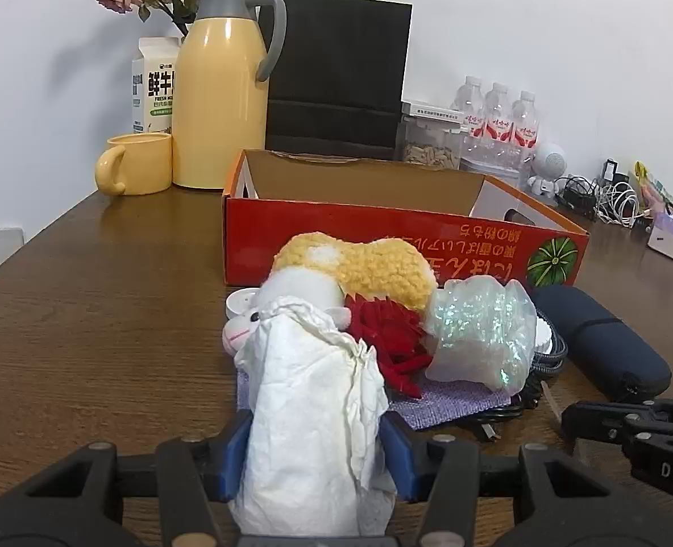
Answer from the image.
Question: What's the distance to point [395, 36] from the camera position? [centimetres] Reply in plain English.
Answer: 63.2 cm.

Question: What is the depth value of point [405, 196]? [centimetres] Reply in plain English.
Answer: 55.1 cm from the camera.

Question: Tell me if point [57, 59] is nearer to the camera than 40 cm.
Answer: Nope.

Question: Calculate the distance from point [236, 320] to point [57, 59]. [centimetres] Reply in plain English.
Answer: About 85.1 cm.

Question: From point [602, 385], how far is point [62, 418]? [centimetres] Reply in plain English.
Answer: It comes to 34.1 cm.

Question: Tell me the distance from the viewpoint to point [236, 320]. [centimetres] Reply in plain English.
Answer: I'd estimate 21.1 cm.

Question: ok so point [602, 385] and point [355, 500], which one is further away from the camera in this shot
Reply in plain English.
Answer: Point [602, 385] is more distant.

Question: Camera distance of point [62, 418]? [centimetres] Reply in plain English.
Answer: Somewhere near 18.0 cm.

